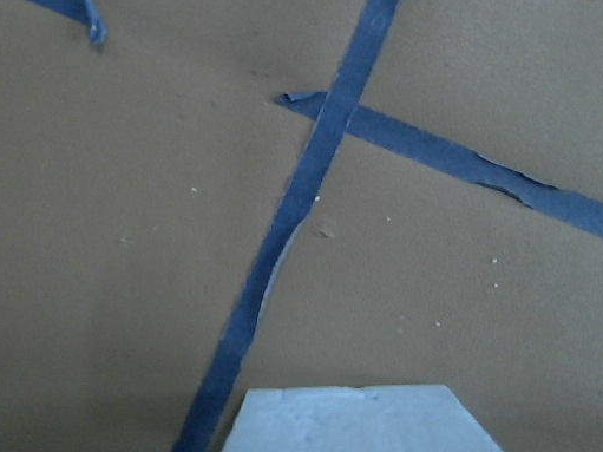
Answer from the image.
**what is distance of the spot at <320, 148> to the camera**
Roughly 17.2 centimetres

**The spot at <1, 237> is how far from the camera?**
Roughly 17.4 centimetres

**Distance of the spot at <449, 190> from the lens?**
Roughly 17.1 centimetres

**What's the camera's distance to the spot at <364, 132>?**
Roughly 17.2 centimetres

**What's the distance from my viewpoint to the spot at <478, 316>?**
Roughly 17.1 centimetres

